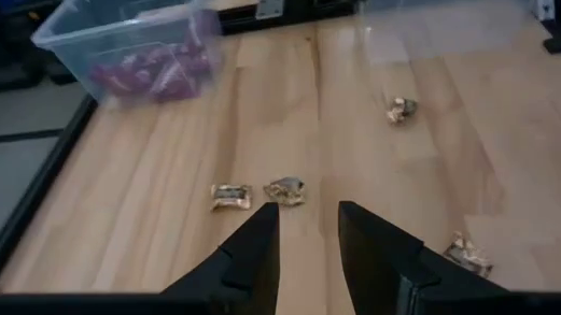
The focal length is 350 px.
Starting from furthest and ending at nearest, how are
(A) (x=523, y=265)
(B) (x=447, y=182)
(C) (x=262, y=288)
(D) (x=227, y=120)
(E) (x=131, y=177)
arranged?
(D) (x=227, y=120), (E) (x=131, y=177), (B) (x=447, y=182), (A) (x=523, y=265), (C) (x=262, y=288)

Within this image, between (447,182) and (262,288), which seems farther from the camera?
(447,182)

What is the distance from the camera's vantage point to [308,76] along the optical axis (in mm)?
544

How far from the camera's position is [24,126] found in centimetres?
215.9

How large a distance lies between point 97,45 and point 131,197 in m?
0.223

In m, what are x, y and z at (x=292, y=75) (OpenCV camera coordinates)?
(0.018, -0.130, 0.554)

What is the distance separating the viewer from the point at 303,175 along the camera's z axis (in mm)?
419

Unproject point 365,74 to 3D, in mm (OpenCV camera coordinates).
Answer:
(126, -123, 521)

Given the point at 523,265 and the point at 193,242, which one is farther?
the point at 193,242

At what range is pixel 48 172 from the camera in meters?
0.495

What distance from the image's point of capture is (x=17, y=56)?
2.386m

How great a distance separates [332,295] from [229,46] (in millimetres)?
490

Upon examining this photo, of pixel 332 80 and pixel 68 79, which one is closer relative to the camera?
pixel 332 80

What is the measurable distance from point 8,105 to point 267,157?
2713mm

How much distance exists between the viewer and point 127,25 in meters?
0.452

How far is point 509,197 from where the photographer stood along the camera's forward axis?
1.156ft

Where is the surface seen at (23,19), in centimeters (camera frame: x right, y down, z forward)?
(-164.1, -87.9, 216.2)

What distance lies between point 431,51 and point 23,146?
2.302m

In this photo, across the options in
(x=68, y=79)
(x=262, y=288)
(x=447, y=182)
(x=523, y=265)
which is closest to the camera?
(x=262, y=288)

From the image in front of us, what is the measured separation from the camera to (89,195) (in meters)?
0.465

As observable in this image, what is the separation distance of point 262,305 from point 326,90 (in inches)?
18.39

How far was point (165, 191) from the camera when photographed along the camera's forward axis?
1.455 feet

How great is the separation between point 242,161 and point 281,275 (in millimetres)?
164
